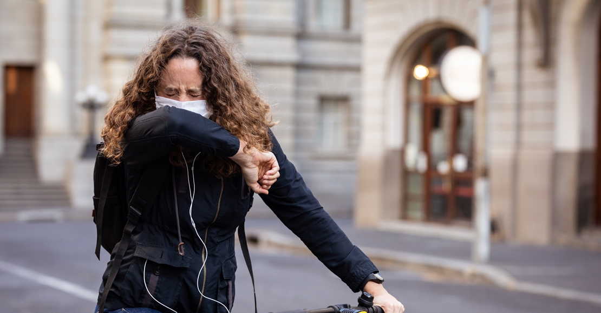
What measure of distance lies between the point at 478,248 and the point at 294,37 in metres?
15.7

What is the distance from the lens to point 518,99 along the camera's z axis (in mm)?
13312

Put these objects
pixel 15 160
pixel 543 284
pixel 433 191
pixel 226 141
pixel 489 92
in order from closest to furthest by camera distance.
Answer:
pixel 226 141 → pixel 543 284 → pixel 489 92 → pixel 433 191 → pixel 15 160

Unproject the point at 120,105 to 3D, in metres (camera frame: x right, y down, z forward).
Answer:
(-0.59, -0.17, 2.50)

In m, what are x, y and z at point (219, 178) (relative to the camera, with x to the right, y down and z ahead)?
(-0.26, 0.07, 2.46)

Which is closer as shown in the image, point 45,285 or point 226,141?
point 226,141

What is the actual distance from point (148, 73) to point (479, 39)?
9.39m

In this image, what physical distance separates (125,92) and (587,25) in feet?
37.7

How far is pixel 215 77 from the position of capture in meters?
2.42

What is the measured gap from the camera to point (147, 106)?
8.22ft

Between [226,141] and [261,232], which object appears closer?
[226,141]

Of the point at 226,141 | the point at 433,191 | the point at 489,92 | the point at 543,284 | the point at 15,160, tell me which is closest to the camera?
the point at 226,141

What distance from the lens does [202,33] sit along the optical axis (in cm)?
248

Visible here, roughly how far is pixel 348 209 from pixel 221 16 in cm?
841

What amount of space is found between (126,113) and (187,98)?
0.20 m

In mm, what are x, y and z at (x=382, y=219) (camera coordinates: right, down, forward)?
(1742, 1340, 16266)

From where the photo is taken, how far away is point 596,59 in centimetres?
1262

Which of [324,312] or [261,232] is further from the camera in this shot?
[261,232]

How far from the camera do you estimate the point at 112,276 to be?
234cm

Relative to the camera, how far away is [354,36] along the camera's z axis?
2656cm

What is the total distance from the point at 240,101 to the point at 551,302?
22.3 feet

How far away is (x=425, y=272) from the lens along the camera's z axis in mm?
11117

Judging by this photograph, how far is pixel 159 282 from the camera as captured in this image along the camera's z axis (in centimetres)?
233
